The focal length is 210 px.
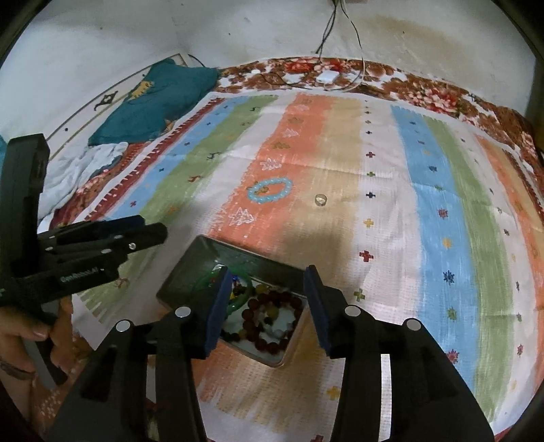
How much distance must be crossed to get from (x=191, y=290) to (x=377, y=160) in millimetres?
395

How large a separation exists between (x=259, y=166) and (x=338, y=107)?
0.348 m

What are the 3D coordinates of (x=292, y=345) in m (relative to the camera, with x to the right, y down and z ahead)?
(0.018, 0.103, 0.154)

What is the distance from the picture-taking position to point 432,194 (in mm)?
293

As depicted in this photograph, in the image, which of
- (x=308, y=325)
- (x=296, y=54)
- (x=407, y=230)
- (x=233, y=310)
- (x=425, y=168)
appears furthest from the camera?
(x=296, y=54)

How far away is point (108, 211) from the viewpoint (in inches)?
15.20

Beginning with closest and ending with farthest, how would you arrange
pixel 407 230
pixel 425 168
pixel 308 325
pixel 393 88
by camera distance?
pixel 308 325 < pixel 407 230 < pixel 425 168 < pixel 393 88

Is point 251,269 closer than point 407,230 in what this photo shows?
Yes

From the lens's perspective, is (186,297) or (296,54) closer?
(186,297)

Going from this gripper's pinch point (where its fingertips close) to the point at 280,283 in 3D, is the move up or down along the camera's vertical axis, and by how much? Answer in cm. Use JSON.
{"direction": "down", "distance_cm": 3.3}

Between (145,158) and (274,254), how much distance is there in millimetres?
504

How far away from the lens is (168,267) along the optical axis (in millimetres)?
277

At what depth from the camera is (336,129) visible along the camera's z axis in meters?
0.460

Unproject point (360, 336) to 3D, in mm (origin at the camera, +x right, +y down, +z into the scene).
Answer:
(32, 41, 62)

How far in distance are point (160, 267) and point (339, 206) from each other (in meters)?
0.289

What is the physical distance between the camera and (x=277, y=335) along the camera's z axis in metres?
0.206

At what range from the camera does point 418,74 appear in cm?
59.1

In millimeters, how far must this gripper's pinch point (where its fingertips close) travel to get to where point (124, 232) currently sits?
117

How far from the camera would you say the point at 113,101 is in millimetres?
632

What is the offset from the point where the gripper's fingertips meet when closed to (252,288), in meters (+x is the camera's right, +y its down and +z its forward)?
(-0.024, 0.043, 0.115)

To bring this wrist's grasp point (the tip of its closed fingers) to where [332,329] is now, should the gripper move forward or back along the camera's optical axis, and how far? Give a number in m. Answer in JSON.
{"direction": "back", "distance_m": 0.058}

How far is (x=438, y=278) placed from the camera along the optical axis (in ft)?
0.685

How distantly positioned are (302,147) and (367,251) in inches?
10.44

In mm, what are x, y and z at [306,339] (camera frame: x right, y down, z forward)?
(38, 126, 197)

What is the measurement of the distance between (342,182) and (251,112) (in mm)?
400

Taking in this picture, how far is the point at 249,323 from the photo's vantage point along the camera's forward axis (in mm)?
214
